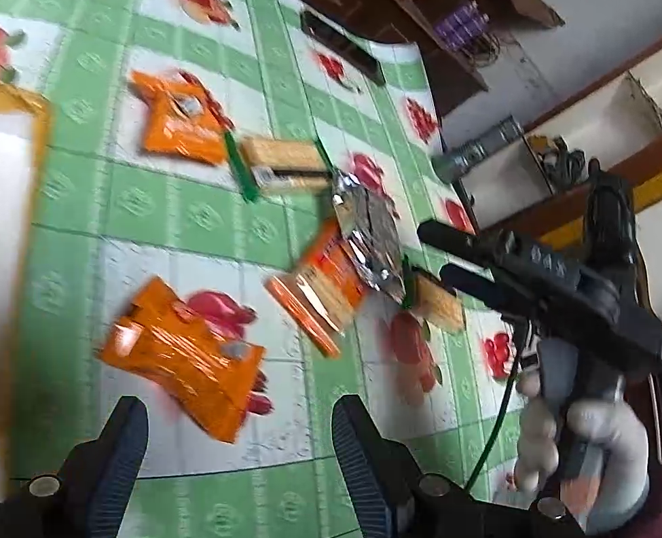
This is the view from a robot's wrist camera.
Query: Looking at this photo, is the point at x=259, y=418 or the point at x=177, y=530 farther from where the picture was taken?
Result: point at x=259, y=418
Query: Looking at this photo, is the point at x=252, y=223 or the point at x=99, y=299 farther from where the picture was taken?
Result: point at x=252, y=223
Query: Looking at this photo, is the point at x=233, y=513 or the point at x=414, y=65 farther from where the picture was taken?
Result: point at x=414, y=65
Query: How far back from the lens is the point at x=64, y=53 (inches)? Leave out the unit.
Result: 9.2
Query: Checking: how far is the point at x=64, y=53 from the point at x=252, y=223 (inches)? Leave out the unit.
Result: 7.8
